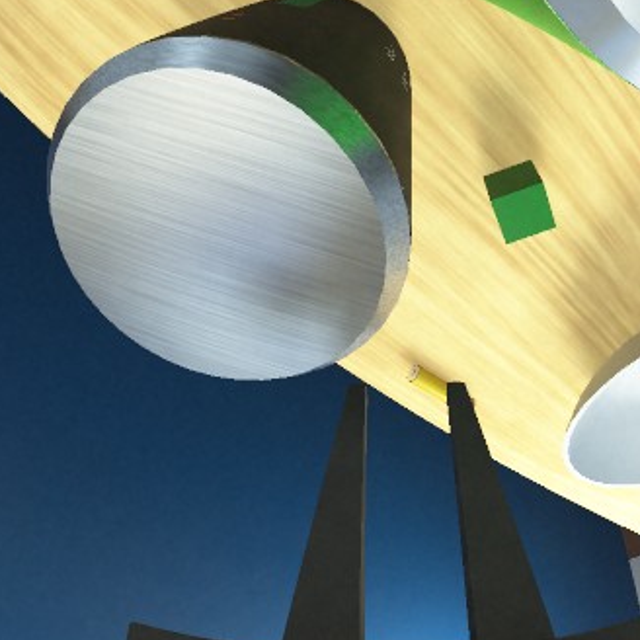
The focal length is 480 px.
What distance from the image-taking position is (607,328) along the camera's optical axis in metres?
0.219

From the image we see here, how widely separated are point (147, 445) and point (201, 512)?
0.083 metres

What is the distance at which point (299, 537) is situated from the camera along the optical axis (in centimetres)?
50.7

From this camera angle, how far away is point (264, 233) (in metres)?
0.078

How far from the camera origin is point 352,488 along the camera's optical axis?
10.1 centimetres

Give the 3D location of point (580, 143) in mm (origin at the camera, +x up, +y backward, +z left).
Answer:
(67, -158, -101)

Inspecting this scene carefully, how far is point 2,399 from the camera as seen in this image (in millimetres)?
371

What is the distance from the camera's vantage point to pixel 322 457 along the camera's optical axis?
598mm

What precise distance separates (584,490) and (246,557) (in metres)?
0.326

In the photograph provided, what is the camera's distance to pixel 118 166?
7.4cm

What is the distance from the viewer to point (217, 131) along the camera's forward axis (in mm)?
67

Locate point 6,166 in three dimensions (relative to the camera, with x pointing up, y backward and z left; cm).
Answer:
(15.9, -47.2, 38.3)

